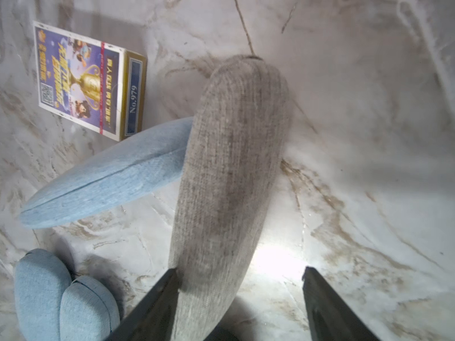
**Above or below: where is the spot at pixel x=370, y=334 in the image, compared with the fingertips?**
below

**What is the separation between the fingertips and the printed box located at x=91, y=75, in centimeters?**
roughly 16.1cm

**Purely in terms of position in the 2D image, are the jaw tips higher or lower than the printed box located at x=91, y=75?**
lower

